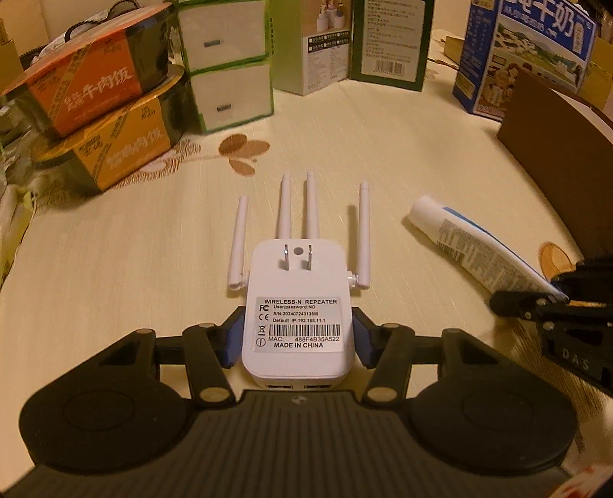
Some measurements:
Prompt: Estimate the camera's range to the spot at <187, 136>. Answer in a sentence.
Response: It's roughly 324 millimetres from the lens.

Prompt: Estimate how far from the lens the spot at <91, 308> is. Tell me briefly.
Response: Depth: 183 millimetres.

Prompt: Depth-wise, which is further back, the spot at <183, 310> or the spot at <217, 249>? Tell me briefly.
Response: The spot at <217, 249>, by depth.

